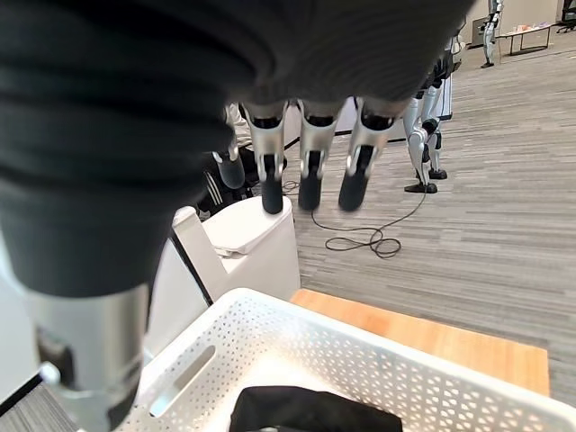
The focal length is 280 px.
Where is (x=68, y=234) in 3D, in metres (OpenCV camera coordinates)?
(-0.046, 0.001, 0.064)

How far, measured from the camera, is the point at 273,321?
0.44 meters

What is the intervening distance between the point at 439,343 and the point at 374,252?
1.05 metres

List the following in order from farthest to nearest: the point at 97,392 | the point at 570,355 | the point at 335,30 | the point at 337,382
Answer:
1. the point at 570,355
2. the point at 337,382
3. the point at 97,392
4. the point at 335,30

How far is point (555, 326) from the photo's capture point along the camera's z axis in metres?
0.93

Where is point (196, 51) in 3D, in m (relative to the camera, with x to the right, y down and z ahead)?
(-0.014, -0.031, 0.050)

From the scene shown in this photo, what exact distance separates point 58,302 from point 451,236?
5.413 ft

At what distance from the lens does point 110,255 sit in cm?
7.0

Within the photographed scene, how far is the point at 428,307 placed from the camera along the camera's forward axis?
1129mm

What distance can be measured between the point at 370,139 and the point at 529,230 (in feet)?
5.29

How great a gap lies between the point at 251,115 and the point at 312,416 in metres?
0.39

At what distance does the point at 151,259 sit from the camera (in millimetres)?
80

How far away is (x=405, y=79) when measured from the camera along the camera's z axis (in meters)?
0.08

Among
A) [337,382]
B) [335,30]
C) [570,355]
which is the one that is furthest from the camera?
[570,355]

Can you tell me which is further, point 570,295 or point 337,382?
point 570,295

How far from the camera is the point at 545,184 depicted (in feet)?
5.03

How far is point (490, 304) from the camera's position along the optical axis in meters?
1.06

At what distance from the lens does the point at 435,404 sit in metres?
0.31

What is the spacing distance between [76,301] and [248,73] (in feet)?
0.23

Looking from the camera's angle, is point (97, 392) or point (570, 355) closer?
point (97, 392)

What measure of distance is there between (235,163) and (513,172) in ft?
7.01

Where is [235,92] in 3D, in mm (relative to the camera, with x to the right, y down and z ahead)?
(-8, -30, 62)

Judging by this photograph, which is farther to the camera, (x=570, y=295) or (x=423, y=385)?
(x=570, y=295)
